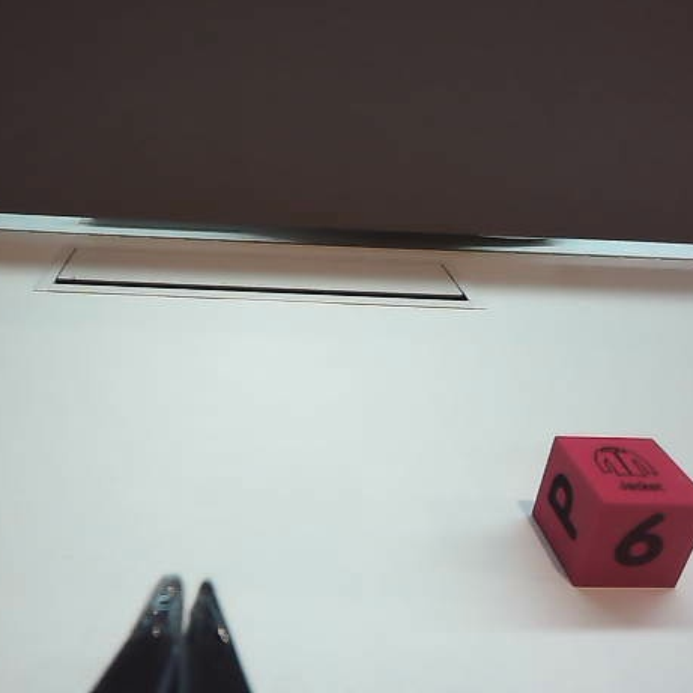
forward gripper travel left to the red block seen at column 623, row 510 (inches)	6.5
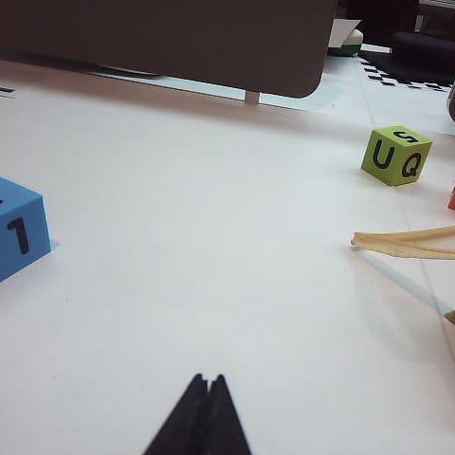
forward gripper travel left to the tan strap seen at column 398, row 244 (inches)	10.4
